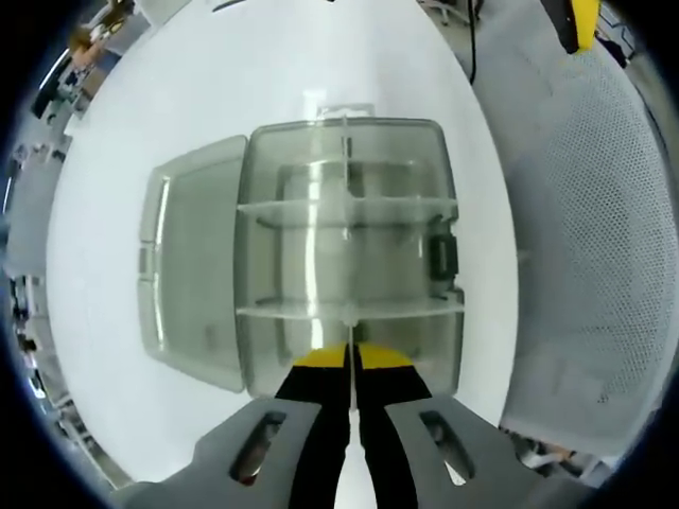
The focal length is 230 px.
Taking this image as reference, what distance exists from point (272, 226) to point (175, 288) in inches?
3.92

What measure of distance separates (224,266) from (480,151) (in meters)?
0.23

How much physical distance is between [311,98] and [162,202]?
165mm

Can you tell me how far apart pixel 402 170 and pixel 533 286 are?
0.17 m

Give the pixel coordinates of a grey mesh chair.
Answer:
[594, 244]

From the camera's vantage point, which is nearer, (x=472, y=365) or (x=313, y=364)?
(x=313, y=364)

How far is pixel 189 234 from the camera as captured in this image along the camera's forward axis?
14.6cm

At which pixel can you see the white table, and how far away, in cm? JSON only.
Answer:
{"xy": [212, 85], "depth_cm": 18.0}

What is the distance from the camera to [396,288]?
15.0cm

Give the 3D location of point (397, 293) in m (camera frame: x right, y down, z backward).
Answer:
(0.032, 0.032, -0.149)

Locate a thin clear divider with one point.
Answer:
(347,211)

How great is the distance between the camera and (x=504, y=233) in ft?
0.51

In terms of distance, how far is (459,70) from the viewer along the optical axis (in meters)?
0.18

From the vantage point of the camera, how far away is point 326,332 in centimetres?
14.6

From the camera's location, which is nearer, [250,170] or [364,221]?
[250,170]

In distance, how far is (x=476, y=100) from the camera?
6.74 inches

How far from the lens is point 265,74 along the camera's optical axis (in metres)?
0.18

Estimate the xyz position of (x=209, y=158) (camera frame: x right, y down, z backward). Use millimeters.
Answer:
(-107, -67, -138)

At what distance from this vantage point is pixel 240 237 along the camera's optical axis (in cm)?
11.4

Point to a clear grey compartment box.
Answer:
[348,255]

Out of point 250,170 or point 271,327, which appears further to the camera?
point 271,327
